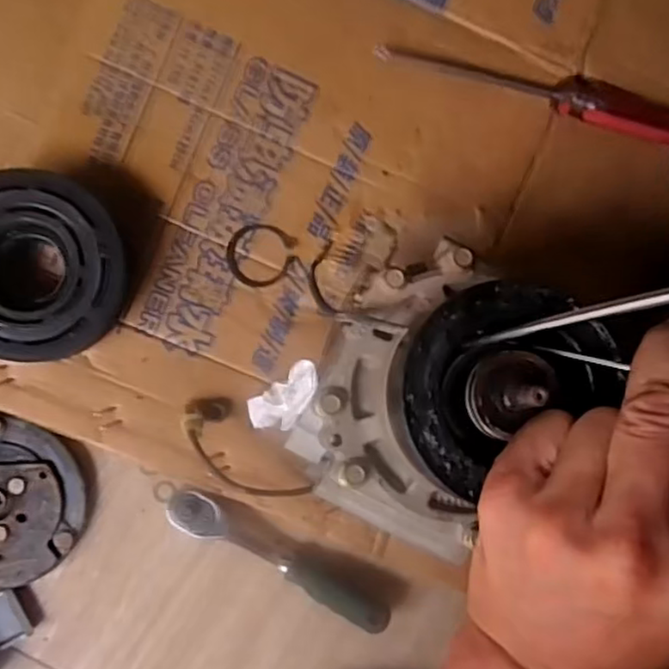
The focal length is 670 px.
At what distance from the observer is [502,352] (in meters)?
0.249

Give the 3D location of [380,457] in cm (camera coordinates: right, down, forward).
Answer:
(2.1, 5.6, 30.0)

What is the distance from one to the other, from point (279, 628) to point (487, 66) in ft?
1.232

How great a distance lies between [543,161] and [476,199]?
48mm

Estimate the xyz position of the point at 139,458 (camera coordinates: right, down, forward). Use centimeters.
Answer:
(-11.7, 7.5, 39.1)

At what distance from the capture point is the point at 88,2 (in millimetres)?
394

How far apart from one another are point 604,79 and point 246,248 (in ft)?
0.802

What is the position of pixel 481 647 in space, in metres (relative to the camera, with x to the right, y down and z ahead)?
(0.053, 0.112, 0.236)

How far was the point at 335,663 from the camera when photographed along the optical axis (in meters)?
0.418

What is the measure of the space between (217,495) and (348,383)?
14.4 cm

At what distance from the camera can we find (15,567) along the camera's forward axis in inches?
15.08

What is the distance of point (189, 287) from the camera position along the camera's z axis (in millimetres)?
402

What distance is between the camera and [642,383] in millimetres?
216

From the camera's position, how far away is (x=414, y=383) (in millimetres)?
244

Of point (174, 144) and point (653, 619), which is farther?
point (174, 144)

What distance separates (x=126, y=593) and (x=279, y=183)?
10.65 inches

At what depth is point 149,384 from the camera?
394mm

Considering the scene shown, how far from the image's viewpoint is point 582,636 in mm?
208

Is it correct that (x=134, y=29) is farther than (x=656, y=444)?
Yes

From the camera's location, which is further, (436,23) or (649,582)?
(436,23)

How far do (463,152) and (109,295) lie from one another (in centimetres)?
23.1
